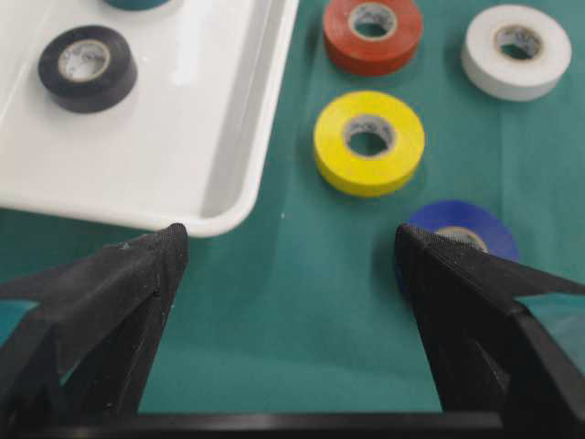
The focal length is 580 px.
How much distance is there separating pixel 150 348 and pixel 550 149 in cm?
35.5

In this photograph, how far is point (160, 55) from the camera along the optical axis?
1.447ft

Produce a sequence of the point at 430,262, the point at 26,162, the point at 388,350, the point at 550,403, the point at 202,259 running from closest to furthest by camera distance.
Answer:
the point at 550,403
the point at 430,262
the point at 388,350
the point at 202,259
the point at 26,162

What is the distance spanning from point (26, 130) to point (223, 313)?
197 mm

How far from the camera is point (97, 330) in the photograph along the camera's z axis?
4.26 inches

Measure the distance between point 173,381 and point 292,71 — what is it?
0.779ft

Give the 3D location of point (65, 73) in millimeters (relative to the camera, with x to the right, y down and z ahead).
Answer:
(-155, -100, 412)

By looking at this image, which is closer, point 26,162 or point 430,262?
point 430,262

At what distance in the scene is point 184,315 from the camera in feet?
1.180

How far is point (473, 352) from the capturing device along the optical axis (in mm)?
130

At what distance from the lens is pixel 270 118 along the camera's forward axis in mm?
373

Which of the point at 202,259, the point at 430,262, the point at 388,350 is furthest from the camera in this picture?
the point at 202,259

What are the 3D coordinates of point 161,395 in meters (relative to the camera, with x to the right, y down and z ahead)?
(-0.072, 0.105, 0.339)

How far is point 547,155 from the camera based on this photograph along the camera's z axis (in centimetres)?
40.5

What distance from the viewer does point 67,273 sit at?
118 mm

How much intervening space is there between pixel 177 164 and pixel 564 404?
34.2 centimetres

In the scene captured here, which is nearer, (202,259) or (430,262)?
(430,262)

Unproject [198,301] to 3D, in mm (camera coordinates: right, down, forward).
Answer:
(-53, 54, 363)

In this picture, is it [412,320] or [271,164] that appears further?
[271,164]

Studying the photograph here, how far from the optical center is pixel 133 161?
0.403 metres

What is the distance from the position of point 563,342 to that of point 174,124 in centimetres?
35.8

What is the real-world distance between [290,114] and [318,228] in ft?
0.300

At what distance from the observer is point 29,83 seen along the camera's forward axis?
1.410ft
